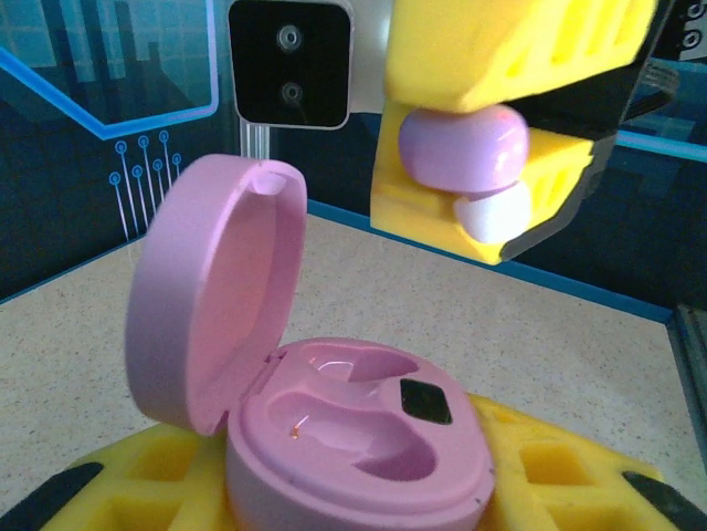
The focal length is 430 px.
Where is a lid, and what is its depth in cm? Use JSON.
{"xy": [185, 292], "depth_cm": 4.5}
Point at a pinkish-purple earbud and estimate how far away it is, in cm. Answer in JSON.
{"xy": [470, 155], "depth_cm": 6.5}
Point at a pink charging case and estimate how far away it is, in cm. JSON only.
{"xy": [351, 436], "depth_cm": 6.2}
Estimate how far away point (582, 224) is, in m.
0.616
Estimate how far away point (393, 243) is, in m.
0.683
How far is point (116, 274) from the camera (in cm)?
54.0
